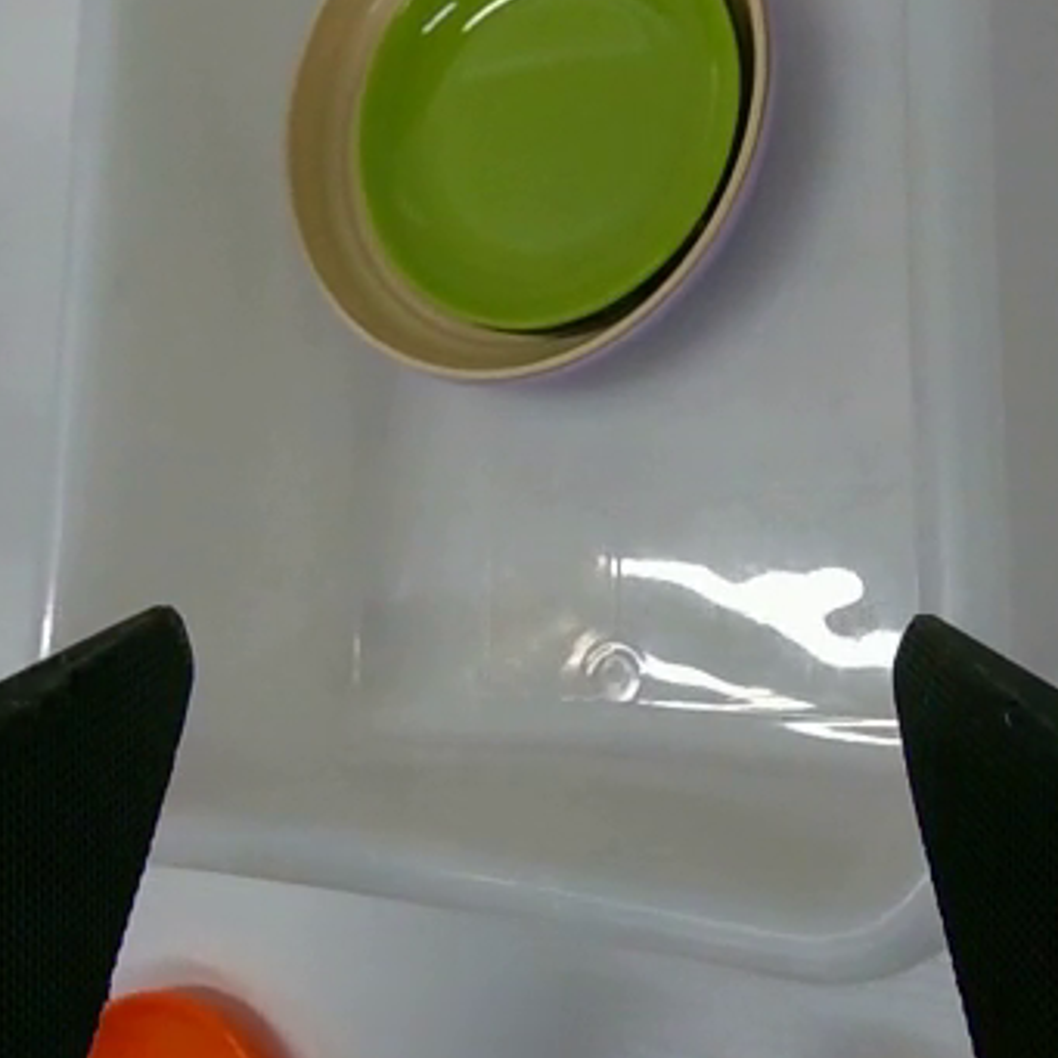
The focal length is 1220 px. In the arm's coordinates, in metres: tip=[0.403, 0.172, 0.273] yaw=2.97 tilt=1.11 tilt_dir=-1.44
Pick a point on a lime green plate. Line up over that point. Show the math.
Lime green plate: at (547, 116)
Where the gripper would land: (1017, 658)
Gap right in the image ≈ -0.143 m
Gap up in the image ≈ 0.192 m
Image right, in the arm's axes = (cos(yaw), sin(yaw)) = (cos(2.97), sin(2.97)) = (-0.985, 0.171)
Image up, in the arm's axes = (-sin(yaw), cos(yaw)) = (-0.171, -0.985)
Move = gap right × image right + gap up × image up = -0.143 × (-0.985, 0.171) + 0.192 × (-0.171, -0.985) = (0.108, -0.214) m
Target = tip + move = (0.403, 0.172) + (0.108, -0.214) = (0.511, -0.042) m
Distance to move = √(0.108² + (-0.214)²) = 0.240 m
Lined up before the move (within 0.02 m)? 0.240 ≥ 0.02, so no
